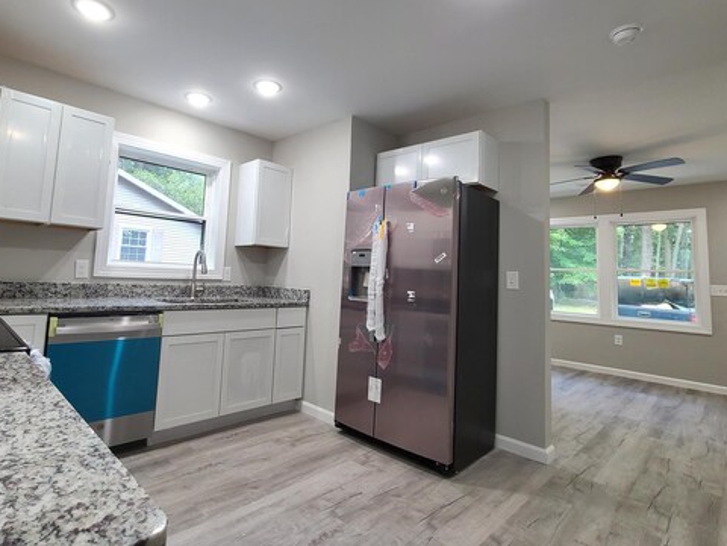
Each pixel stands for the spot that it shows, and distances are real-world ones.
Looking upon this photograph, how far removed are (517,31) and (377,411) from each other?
243 centimetres

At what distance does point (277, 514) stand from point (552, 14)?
2.77m

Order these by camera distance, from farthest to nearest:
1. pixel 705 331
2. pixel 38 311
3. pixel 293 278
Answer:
pixel 705 331 → pixel 293 278 → pixel 38 311

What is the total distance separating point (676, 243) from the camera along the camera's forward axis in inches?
220

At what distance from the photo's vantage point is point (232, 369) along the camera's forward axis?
3023 mm

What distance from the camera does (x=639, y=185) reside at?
5521mm

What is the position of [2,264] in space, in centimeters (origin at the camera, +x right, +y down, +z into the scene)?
(-229, -5, 238)

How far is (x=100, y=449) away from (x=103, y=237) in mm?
2790

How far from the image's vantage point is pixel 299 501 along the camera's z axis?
2.18 meters

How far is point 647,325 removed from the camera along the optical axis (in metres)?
5.66

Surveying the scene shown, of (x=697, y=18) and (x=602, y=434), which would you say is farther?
(x=602, y=434)

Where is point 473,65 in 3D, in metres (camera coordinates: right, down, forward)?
(0.66, -1.28, 2.54)

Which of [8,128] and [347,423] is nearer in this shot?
[8,128]

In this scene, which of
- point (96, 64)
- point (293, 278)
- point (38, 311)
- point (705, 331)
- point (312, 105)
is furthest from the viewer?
point (705, 331)

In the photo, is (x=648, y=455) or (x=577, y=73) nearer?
(x=577, y=73)

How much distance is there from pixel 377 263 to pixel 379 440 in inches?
47.8

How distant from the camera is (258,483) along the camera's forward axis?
2311 millimetres

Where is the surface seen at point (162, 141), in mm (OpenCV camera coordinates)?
(-1642, -1068, 3131)

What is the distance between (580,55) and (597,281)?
4.29m

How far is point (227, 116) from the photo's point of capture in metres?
3.29

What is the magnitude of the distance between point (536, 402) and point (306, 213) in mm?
2243

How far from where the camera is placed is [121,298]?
9.42ft

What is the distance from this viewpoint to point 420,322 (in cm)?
271
